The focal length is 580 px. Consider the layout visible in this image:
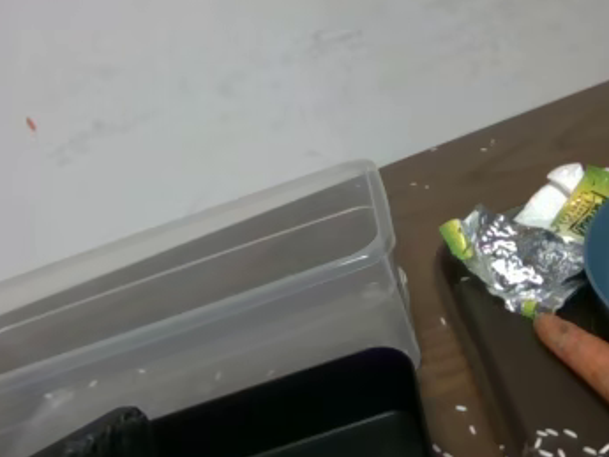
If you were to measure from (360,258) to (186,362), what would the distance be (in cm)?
10.8

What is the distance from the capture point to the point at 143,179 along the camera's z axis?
0.615 metres

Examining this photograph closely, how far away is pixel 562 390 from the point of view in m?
0.279

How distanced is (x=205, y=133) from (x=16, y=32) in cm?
17.5

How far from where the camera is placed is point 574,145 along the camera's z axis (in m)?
0.500

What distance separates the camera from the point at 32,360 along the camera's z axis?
0.466 meters

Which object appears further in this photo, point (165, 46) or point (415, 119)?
point (415, 119)

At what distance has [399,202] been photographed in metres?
0.538

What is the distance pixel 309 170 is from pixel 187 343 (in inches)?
13.54

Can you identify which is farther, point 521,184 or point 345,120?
point 345,120

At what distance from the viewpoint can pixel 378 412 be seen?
318 millimetres

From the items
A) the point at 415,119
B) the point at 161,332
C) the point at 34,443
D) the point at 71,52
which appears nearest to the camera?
the point at 161,332

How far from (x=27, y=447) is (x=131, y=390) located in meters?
0.074

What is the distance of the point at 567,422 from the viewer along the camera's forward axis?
0.863ft

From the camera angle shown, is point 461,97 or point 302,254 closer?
point 302,254

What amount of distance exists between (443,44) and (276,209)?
0.939 feet

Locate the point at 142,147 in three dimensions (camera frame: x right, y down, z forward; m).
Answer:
(-0.155, -0.080, 0.601)

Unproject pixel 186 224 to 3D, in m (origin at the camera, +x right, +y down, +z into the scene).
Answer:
(-0.081, -0.002, 0.428)

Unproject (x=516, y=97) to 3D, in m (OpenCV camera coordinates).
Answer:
(0.231, -0.144, 0.599)

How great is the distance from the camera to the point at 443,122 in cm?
60.7

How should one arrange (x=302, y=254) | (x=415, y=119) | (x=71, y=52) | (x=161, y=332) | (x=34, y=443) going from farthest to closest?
(x=415, y=119) > (x=71, y=52) > (x=302, y=254) > (x=34, y=443) > (x=161, y=332)

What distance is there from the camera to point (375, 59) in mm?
576

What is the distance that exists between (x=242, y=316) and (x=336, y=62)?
0.354m
